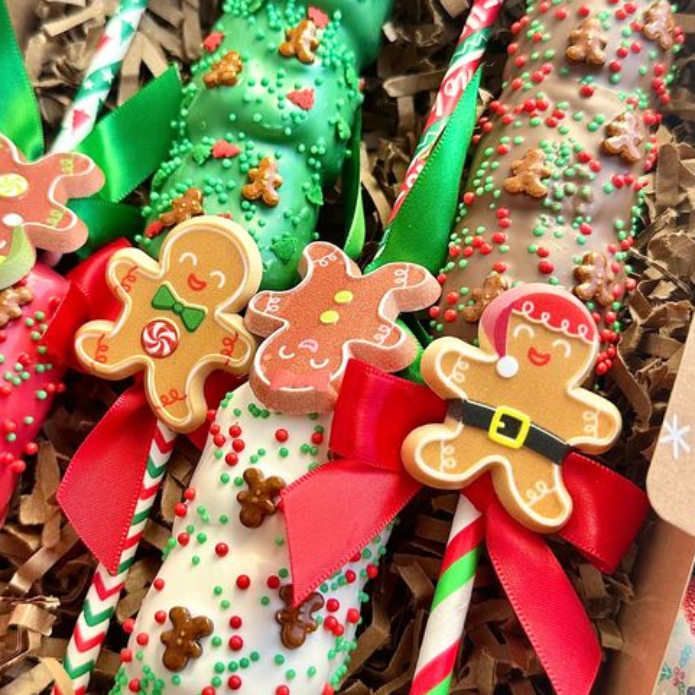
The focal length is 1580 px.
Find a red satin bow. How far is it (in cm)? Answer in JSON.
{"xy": [506, 541], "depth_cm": 24.7}
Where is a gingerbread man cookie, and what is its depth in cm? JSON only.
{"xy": [515, 405], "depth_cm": 24.8}
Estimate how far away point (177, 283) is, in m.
0.268
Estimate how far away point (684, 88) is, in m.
0.292
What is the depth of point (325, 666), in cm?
24.9
